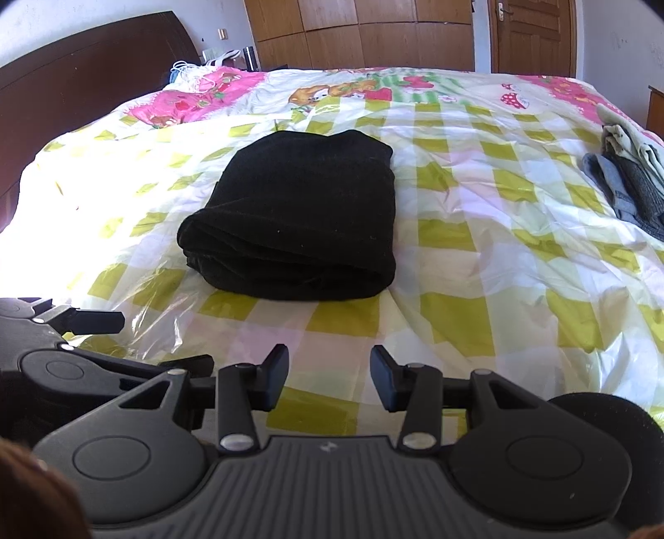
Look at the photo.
Operator: Quick one: depth of the point at (460, 493)?
Robot: approx. 41 mm
Operator: Quick one: depth of the point at (319, 55)?
Robot: approx. 1937 mm
Operator: Quick one: depth of the point at (364, 255)?
Robot: approx. 234 mm
Operator: Quick one: depth of the point at (127, 290)?
Robot: approx. 325 mm
Operator: Quick one: depth of the point at (142, 219)?
Robot: approx. 430 mm
Operator: Quick one: depth of the point at (302, 124)?
Robot: approx. 599 mm
Operator: Please tell me the depth of the point at (71, 181) as seen from the camera.
Robot: approx. 548 mm
